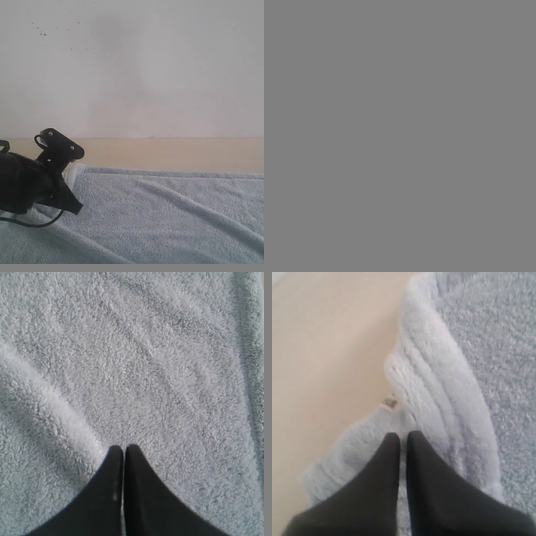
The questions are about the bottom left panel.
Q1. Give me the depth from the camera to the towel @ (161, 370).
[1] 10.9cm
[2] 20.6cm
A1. 2

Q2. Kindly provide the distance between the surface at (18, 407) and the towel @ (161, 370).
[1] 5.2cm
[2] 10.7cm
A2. 2

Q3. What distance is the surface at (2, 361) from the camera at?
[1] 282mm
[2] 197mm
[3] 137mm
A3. 2

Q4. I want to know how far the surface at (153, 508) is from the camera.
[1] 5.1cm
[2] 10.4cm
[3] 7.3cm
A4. 3

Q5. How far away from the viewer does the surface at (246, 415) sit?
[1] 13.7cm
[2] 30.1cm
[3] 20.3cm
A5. 3

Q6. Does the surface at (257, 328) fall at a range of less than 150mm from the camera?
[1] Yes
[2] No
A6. 2

